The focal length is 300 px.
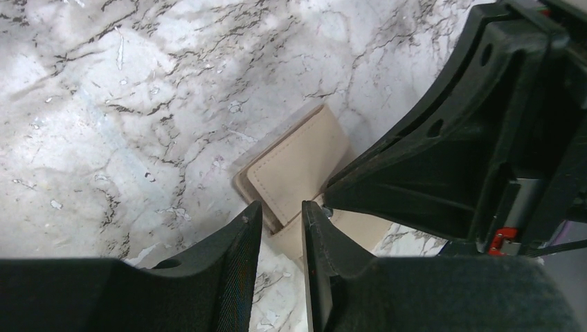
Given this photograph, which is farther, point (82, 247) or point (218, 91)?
point (218, 91)

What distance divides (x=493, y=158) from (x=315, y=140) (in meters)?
0.10

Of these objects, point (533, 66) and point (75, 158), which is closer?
point (533, 66)

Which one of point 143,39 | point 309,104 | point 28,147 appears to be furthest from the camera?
point 309,104

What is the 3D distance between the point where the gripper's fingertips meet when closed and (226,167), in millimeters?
47

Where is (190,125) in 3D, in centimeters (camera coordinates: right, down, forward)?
(-5.8, -2.4, 16.4)

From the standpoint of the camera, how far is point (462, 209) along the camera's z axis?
0.15m

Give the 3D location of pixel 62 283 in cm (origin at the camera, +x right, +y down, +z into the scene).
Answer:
(-2.5, 1.2, 3.2)

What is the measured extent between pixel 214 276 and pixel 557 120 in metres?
0.13

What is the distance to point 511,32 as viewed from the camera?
9.8cm

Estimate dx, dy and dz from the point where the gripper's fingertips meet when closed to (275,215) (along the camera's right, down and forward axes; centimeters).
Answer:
(-0.6, 0.9, 3.5)

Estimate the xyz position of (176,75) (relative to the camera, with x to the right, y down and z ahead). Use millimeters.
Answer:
(-64, -50, 159)

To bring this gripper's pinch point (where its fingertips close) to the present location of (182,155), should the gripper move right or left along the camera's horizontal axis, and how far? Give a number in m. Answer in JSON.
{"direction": "left", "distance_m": 0.055}

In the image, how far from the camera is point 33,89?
0.13 m

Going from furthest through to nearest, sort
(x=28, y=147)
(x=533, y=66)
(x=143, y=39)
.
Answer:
(x=143, y=39)
(x=28, y=147)
(x=533, y=66)

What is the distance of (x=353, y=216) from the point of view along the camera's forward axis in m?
0.21

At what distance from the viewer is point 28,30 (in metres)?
0.13

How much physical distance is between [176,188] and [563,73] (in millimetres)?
170

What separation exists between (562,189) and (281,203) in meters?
0.13

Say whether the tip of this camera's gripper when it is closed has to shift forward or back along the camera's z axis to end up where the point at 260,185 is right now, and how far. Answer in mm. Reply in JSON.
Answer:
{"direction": "forward", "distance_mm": 27}

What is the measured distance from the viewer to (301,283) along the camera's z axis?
0.21m

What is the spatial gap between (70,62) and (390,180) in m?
0.16

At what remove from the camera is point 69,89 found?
13.6 cm

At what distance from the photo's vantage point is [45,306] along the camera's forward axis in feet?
0.10

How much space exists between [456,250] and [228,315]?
0.30m

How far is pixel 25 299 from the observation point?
0.03 meters
